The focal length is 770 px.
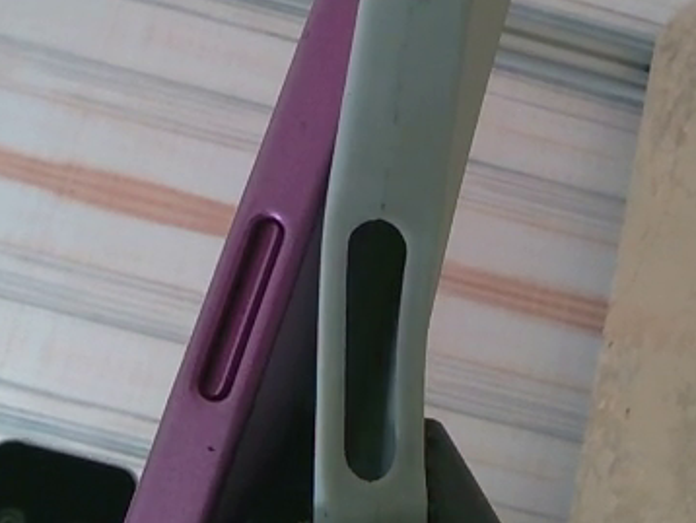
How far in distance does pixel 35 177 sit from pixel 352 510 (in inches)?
28.64

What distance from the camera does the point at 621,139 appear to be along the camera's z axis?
75.6 centimetres

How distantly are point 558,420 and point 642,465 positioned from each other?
0.182 meters

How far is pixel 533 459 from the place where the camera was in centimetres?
72.7

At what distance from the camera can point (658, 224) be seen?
0.611 m

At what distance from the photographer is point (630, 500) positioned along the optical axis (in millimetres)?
555

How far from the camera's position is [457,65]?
2.70 inches

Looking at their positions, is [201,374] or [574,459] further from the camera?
[574,459]

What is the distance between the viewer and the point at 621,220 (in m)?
0.751

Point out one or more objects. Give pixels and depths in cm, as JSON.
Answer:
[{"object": "phone", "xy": [259, 292], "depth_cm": 8.3}, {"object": "case", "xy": [420, 69], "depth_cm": 6.8}]

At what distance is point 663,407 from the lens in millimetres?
535

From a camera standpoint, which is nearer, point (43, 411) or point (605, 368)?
point (605, 368)

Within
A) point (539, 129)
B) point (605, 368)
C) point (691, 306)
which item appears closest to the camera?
point (691, 306)

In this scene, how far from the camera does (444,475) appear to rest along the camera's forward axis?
0.079 m

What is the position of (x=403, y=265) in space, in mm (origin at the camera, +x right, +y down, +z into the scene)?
(5, 0, 69)

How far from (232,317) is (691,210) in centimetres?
54.7

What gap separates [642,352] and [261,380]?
1.845 ft

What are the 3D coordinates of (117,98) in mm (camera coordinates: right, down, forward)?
(-223, -159, 736)
